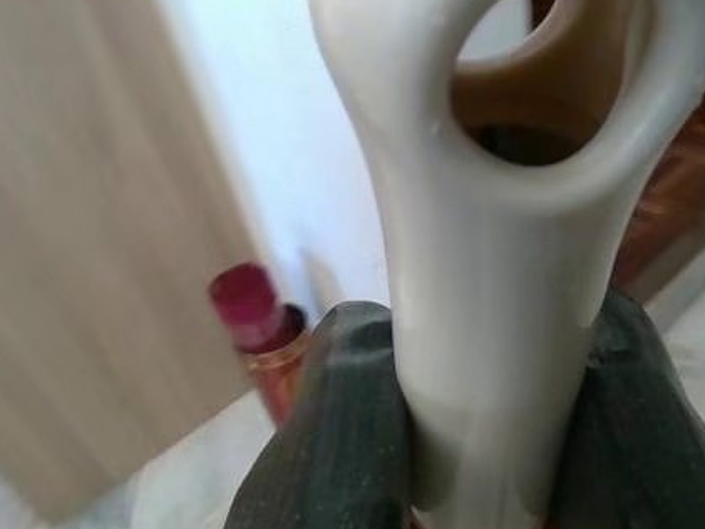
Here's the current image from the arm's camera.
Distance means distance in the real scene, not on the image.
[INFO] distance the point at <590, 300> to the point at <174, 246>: 99 centimetres.
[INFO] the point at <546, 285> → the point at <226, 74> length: 84 centimetres.
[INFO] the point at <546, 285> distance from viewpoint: 6 centimetres.
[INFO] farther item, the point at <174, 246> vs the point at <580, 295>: The point at <174, 246>.
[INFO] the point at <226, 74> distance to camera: 85 centimetres.
